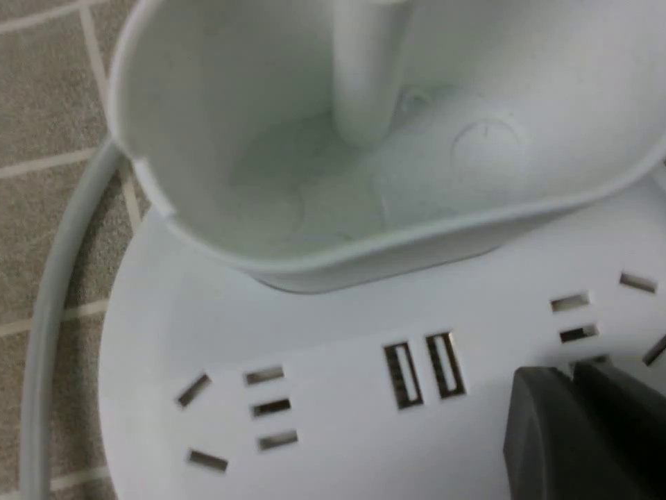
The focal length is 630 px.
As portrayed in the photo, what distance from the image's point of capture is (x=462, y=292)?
12.5cm

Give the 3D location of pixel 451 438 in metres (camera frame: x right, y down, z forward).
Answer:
(0.023, 0.037, 0.121)

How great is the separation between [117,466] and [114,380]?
0.054ft

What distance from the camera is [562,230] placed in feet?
0.411

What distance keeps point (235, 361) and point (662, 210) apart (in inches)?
3.54

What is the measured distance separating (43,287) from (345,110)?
8.7 cm

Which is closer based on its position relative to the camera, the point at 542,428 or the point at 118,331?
the point at 542,428

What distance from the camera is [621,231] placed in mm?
125

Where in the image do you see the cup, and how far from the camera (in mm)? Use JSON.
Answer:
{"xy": [297, 174], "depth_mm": 125}

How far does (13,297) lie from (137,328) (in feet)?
0.172

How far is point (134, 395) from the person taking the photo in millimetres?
124

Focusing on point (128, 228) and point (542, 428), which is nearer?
point (542, 428)

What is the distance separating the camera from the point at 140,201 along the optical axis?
155mm

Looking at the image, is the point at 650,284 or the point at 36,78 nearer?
the point at 650,284

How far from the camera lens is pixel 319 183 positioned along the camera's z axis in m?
0.125

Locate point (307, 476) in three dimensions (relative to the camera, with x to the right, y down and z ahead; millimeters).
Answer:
(-5, 44, 121)

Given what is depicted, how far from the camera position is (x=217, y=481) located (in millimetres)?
121

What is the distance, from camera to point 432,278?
4.92 inches
